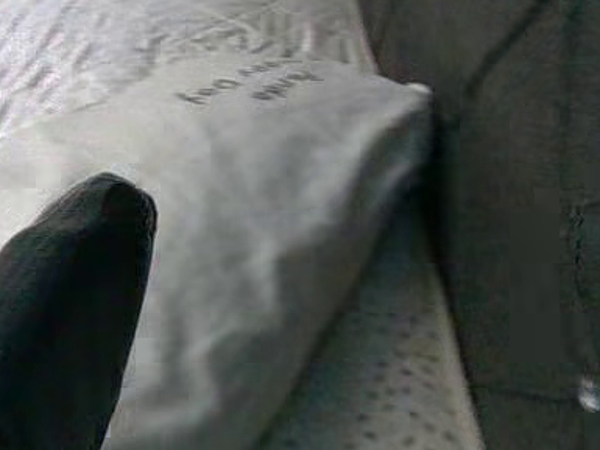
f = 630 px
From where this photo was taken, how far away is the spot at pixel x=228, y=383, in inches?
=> Maybe 15 in.
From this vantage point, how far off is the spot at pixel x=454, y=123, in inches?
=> 21 in.
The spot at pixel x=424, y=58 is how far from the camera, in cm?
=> The spot at pixel x=424, y=58 sits about 62 cm away.
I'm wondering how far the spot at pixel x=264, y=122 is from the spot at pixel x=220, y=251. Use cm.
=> Around 13 cm.
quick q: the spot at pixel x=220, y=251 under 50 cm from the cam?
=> Yes.
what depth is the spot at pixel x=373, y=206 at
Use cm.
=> 51 cm from the camera.
